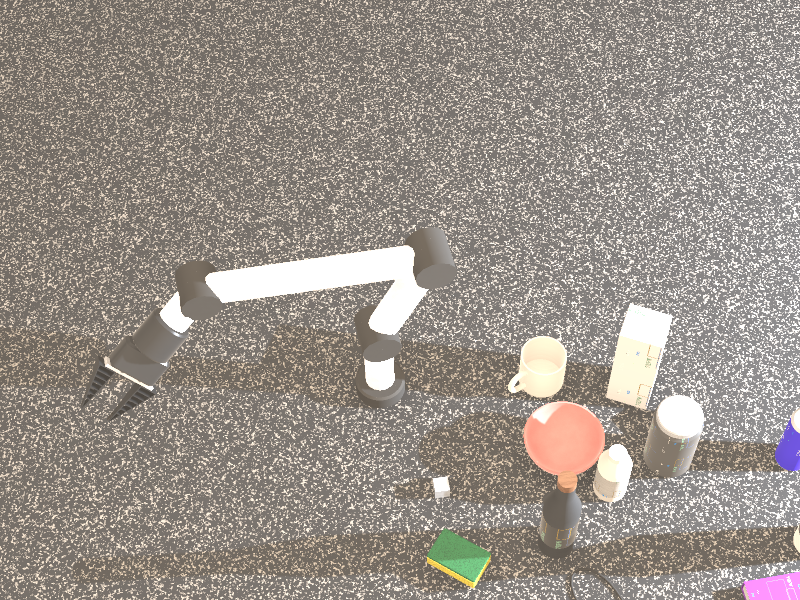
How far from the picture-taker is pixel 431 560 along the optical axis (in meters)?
2.240

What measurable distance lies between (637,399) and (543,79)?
2.582 feet

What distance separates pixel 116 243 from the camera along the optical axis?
8.642 feet

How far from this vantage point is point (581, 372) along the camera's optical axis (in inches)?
96.72

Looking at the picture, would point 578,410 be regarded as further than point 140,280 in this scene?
No

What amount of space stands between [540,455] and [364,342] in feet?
1.213

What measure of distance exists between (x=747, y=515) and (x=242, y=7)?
1520 millimetres

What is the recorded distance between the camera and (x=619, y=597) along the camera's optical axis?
2217 millimetres

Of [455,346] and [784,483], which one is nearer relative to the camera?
[784,483]

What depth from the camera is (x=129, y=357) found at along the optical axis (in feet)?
7.335

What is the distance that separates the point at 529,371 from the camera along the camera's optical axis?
2.375 meters

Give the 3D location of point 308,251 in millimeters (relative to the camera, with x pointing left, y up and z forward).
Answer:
(174, 92, 2616)

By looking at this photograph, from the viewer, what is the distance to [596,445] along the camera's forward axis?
7.689 ft

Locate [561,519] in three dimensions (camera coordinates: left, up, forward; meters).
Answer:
(-0.251, -0.342, 2.140)

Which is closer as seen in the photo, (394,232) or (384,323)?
(384,323)

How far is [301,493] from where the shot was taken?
2.333 meters

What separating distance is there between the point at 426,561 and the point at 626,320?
516 mm

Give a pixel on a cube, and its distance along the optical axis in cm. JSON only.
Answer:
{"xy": [441, 487], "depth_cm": 230.7}
